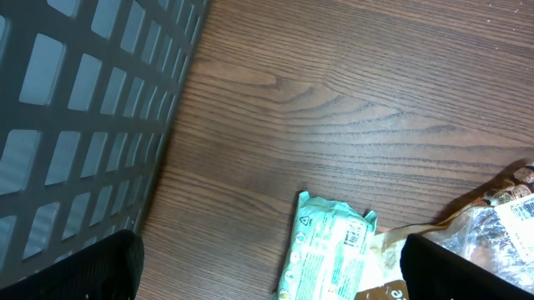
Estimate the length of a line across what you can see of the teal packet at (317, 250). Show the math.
True span: about 7.2 cm
Edges: (290, 244), (364, 261)
Apparent span = sqrt((364 - 290)^2 + (261 - 244)^2) = 76 px
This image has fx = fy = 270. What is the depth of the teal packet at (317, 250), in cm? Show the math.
Depth = focal length * true span / apparent span = 270 * 7.2 / 76 = 25.6 cm
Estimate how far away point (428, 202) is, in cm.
27.3
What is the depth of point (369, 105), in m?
0.275
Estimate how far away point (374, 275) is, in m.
0.260
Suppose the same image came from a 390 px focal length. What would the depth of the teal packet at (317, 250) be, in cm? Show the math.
Depth = focal length * true span / apparent span = 390 * 7.2 / 76 = 36.9 cm
